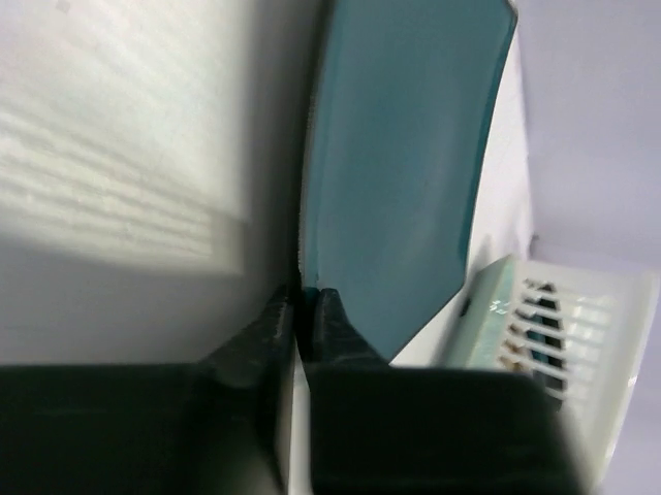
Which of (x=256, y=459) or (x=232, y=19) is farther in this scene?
(x=232, y=19)

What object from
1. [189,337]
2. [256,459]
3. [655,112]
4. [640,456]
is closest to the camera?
[256,459]

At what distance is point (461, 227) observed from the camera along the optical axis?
285mm

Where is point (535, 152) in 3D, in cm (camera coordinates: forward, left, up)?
(55.1, -29.2, 13.6)

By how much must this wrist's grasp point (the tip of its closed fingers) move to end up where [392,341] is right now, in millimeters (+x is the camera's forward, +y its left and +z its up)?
(87, -46, -36)

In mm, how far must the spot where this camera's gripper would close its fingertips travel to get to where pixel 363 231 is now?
42

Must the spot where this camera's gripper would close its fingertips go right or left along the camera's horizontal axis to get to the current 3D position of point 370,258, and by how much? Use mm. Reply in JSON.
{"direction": "right", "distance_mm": 27}

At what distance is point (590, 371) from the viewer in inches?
17.32

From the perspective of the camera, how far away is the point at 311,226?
0.139m

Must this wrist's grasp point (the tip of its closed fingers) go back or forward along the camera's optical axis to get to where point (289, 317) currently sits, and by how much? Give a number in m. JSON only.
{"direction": "back", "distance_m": 0.038}

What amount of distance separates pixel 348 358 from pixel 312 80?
0.308 feet

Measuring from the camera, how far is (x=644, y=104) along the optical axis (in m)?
0.397

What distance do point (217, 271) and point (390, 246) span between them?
103mm

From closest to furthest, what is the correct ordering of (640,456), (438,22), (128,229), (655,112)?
(128,229) → (438,22) → (655,112) → (640,456)

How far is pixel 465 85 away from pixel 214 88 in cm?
17.7

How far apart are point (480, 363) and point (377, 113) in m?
0.312

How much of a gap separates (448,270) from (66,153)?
0.840 ft

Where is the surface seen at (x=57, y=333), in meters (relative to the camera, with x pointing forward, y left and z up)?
(0.087, 0.057, -0.018)

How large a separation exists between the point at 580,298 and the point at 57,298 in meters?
0.525

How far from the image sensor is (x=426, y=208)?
0.225 metres

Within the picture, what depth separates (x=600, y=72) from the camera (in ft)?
1.238

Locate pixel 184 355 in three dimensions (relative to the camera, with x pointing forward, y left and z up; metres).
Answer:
(0.117, 0.040, -0.030)

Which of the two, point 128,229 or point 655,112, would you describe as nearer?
point 128,229

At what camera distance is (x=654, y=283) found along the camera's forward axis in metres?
0.456

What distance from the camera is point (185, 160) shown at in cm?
10.1

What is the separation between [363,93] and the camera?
0.151m

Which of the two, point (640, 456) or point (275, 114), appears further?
point (640, 456)
